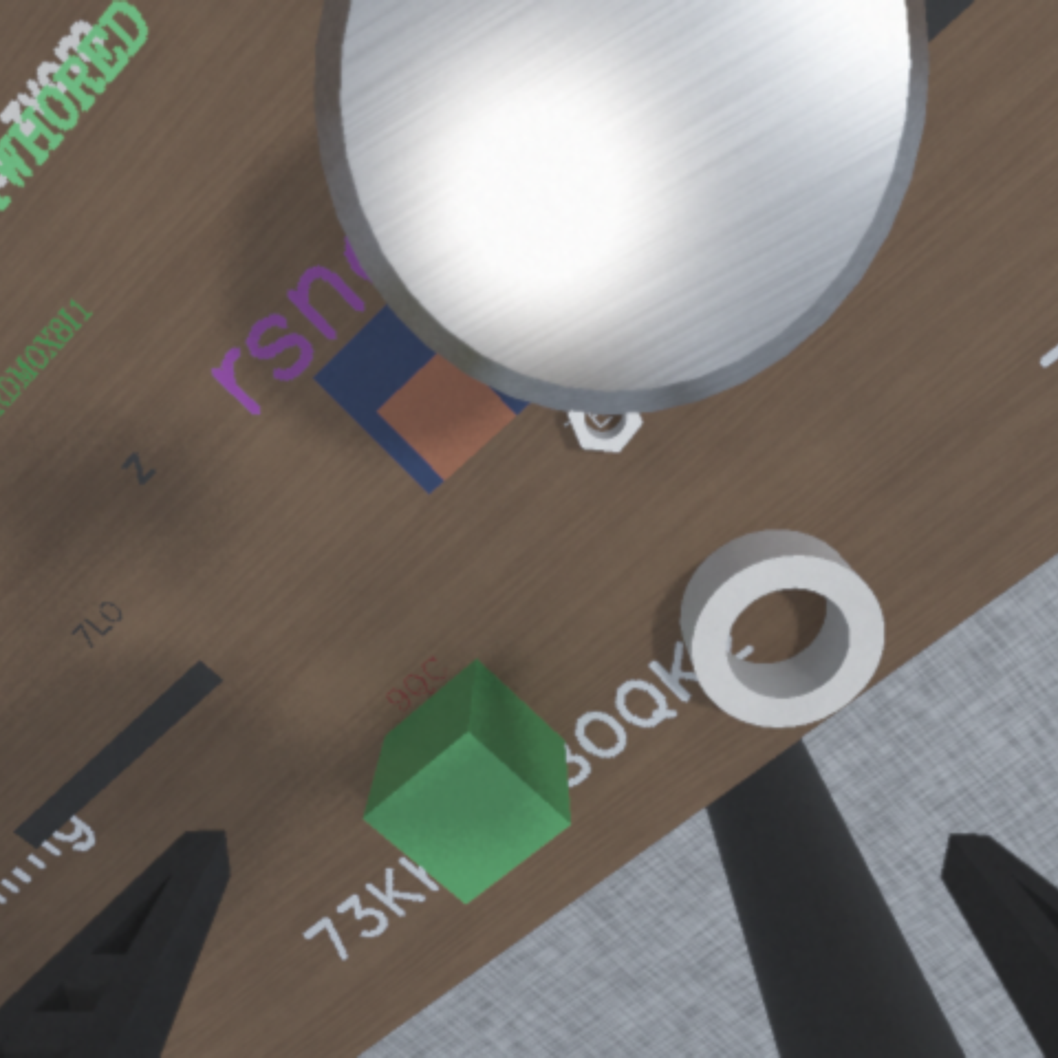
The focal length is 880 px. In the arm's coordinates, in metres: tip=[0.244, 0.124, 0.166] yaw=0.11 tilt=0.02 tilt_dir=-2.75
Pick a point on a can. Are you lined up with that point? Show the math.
Can: at (618, 179)
Going straight down, the gripper lands at: (556, 502)
Gap right in the image ~ 0.002 m
Gap up in the image ~ 0.076 m
Image right, in the arm's axes = (cos(yaw), sin(yaw)) = (cos(0.11), sin(0.11)) = (0.994, 0.110)
Image up, in the arm's axes = (-sin(yaw), cos(yaw)) = (-0.110, 0.994)
Move = gap right * image right + gap up * image up = 0.002 * (0.994, 0.110) + 0.076 * (-0.110, 0.994) = (-0.006, 0.076) m
Target = tip + move = (0.244, 0.124) + (-0.006, 0.076) = (0.238, 0.200) m
Distance to move = sqrt((-0.006)**2 + 0.076**2) = 0.076 m
Lined up (within 0.02 m)? 0.076 >= 0.02, so no
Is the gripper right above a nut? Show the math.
Nut: at (609, 437)
Going straight down, the gripper lands at: (556, 502)
Gap right in the image ~ 0.013 m
Gap up in the image ~ 0.020 m
Image right, in the arm's axes = (cos(yaw), sin(yaw)) = (cos(0.11), sin(0.11)) = (0.994, 0.110)
Image up, in the arm's axes = (-sin(yaw), cos(yaw)) = (-0.110, 0.994)
Move = gap right * image right + gap up * image up = 0.013 * (0.994, 0.110) + 0.020 * (-0.110, 0.994) = (0.011, 0.021) m
Target = tip + move = (0.244, 0.124) + (0.011, 0.021) = (0.255, 0.145) m
Distance to move = sqrt(0.011**2 + 0.021**2) = 0.024 m
Lined up (within 0.02 m)? 0.024 >= 0.02, so no
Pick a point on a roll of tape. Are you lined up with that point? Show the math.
Roll of tape: at (803, 673)
Going straight down, the gripper lands at: (556, 502)
Gap right in the image ~ 0.069 m
Gap up in the image ~ -0.045 m
Image right, in the arm's axes = (cos(yaw), sin(yaw)) = (cos(0.11), sin(0.11)) = (0.994, 0.110)
Image up, in the arm's axes = (-sin(yaw), cos(yaw)) = (-0.110, 0.994)
Move = gap right * image right + gap up * image up = 0.069 * (0.994, 0.110) + (-0.045) * (-0.110, 0.994) = (0.074, -0.037) m
Target = tip + move = (0.244, 0.124) + (0.074, -0.037) = (0.318, 0.087) m
Distance to move = sqrt(0.074**2 + (-0.037)**2) = 0.083 m
Lined up (within 0.02 m)? 0.083 >= 0.02, so no
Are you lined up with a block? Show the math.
Block: at (470, 783)
Going straight down, the gripper lands at: (556, 502)
Gap right in the image ~ -0.021 m
Gap up in the image ~ -0.062 m
Image right, in the arm's axes = (cos(yaw), sin(yaw)) = (cos(0.11), sin(0.11)) = (0.994, 0.110)
Image up, in the arm's axes = (-sin(yaw), cos(yaw)) = (-0.110, 0.994)
Move = gap right * image right + gap up * image up = -0.021 * (0.994, 0.110) + (-0.062) * (-0.110, 0.994) = (-0.014, -0.064) m
Target = tip + move = (0.244, 0.124) + (-0.014, -0.064) = (0.230, 0.060) m
Distance to move = sqrt((-0.014)**2 + (-0.064)**2) = 0.066 m
Lined up (within 0.02 m)? 0.066 >= 0.02, so no
